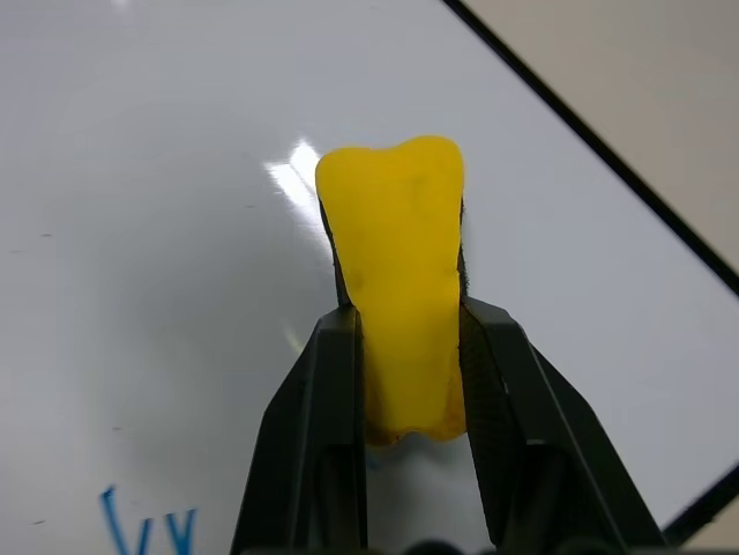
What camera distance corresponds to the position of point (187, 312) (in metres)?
0.13

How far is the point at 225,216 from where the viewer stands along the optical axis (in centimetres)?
13.4

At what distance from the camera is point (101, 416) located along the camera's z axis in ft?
0.40

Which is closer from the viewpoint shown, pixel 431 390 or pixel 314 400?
pixel 314 400

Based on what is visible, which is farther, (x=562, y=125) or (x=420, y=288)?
(x=562, y=125)

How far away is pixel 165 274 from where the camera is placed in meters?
0.13

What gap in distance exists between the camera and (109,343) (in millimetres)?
126

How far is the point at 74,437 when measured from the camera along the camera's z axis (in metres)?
0.12

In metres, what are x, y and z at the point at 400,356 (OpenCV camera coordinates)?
(0.007, 0.016, 0.092)

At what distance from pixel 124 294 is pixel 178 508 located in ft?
0.20

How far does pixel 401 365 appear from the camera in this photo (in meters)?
0.09

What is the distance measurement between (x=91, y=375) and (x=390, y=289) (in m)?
0.09

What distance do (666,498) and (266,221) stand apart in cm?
13.0

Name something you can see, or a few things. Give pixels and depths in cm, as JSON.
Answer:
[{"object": "eraser", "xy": [398, 279], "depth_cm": 9.3}]

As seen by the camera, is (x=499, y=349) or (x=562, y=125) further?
(x=562, y=125)

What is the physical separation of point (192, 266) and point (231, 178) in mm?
29

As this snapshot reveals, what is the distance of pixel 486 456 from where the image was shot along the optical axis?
0.249 feet

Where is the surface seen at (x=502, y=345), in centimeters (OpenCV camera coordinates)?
(2.3, 1.1, 7.5)
